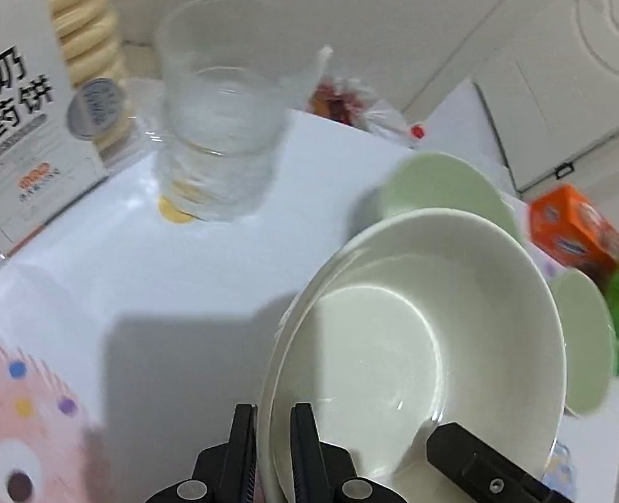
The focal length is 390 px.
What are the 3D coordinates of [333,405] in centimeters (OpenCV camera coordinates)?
(1.0, 6.0, 14.3)

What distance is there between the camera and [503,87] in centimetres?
152.7

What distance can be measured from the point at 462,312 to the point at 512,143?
5.566 feet

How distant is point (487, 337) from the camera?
0.139 m

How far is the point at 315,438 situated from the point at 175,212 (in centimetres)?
18.1

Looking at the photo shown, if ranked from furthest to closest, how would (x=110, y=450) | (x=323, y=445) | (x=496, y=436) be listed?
(x=110, y=450) → (x=496, y=436) → (x=323, y=445)

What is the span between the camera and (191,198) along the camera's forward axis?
0.223m

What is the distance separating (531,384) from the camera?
12.2 cm

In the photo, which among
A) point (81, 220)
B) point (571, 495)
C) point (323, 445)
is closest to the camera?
point (323, 445)

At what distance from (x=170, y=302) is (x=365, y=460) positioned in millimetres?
141

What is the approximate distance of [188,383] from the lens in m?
0.204

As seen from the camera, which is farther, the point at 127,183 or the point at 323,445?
the point at 127,183

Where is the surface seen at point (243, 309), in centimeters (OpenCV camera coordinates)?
(-4.0, 3.5, 22.9)

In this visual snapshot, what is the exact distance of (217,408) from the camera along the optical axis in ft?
0.671

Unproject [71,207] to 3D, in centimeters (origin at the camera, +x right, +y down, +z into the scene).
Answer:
(-15.0, -3.4, 21.5)

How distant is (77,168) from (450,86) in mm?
950

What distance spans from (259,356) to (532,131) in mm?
1642

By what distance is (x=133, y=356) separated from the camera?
0.199 metres

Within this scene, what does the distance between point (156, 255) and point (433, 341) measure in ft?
0.538

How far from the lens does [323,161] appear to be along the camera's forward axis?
28.6cm

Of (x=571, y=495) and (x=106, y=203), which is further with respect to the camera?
(x=571, y=495)

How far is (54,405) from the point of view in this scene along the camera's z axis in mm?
174
